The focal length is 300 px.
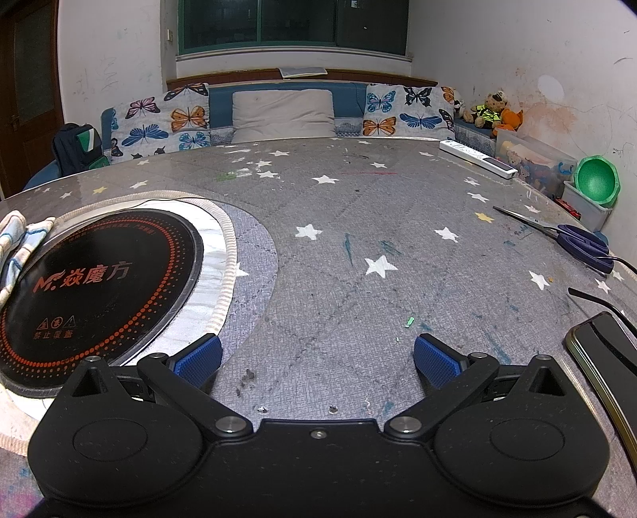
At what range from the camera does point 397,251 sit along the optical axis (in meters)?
0.223

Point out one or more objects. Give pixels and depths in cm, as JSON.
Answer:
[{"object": "round black cooktop", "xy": [99, 279], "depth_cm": 19.3}]

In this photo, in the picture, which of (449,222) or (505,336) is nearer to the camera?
(505,336)

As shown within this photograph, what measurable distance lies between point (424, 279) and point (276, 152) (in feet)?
1.045

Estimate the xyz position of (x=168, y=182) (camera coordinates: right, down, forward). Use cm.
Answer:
(-19.2, -10.6, 33.6)

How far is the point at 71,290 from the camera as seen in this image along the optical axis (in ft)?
0.591

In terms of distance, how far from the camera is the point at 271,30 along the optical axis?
1957 millimetres

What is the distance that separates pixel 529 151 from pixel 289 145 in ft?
4.613

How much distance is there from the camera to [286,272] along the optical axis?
200mm

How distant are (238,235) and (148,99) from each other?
1.682 meters

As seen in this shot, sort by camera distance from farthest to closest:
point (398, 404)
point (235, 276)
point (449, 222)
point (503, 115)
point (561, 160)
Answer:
point (503, 115)
point (561, 160)
point (449, 222)
point (235, 276)
point (398, 404)

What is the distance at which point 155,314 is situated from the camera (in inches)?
6.65

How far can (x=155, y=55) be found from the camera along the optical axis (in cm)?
133.0

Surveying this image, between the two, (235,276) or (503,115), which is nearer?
(235,276)

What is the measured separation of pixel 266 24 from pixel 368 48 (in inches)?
38.22

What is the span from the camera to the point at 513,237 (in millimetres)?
252

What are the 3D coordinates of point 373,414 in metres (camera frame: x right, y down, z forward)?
(0.025, 0.067, 0.120)

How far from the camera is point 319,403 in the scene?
12.5 cm
